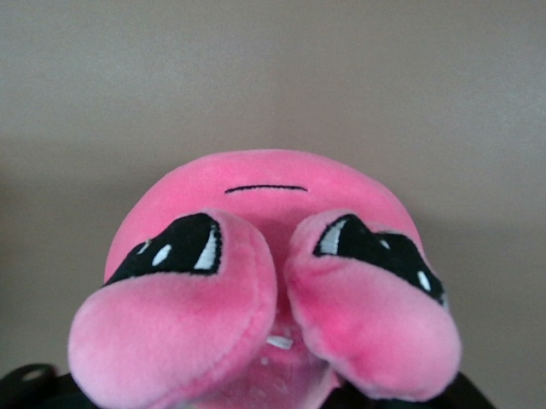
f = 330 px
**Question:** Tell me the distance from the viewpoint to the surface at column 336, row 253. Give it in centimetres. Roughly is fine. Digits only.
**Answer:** 13

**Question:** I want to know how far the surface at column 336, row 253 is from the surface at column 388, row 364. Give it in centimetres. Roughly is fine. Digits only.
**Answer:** 4

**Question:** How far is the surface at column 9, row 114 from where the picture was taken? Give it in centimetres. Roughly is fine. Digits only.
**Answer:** 25

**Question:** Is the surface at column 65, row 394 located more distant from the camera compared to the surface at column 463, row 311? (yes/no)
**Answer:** no

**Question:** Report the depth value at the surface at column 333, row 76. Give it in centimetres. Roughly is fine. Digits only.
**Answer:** 24

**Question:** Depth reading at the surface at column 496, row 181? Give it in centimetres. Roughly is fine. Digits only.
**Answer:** 25

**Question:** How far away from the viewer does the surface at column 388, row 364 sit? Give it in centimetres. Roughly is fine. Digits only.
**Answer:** 10

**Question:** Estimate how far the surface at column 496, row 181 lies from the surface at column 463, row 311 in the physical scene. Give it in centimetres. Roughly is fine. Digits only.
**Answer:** 11

